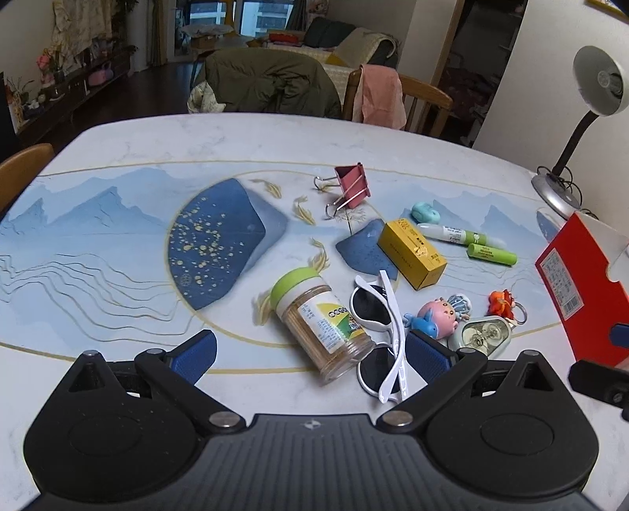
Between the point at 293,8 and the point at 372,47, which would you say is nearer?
the point at 372,47

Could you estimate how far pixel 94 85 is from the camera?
221.9 centimetres

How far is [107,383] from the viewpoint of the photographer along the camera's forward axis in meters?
0.06

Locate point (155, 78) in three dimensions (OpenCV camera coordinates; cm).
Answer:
(-205.0, -243.0, 292.3)

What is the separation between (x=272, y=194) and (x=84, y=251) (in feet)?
0.76

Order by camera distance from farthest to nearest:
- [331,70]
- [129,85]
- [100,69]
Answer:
[129,85] > [100,69] > [331,70]

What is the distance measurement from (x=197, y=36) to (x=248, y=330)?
3308 mm

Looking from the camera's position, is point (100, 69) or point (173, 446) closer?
point (173, 446)

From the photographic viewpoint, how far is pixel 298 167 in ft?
1.31

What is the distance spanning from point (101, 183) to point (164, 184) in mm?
104

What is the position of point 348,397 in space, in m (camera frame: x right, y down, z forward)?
(0.028, 0.102, 0.206)

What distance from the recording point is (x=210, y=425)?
57 mm

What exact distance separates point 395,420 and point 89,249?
1.068 feet

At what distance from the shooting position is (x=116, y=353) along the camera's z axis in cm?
19.2

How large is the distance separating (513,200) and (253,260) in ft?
1.69

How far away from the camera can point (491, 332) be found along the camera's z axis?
0.810 feet

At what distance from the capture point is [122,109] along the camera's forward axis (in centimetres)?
220.0

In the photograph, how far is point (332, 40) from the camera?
245.5 cm

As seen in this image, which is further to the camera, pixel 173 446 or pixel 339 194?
pixel 339 194

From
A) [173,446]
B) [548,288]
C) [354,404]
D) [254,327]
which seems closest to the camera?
[173,446]

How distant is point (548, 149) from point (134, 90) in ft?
12.63

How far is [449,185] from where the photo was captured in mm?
449

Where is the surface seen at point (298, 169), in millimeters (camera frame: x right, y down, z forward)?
(-18, -129, 396)
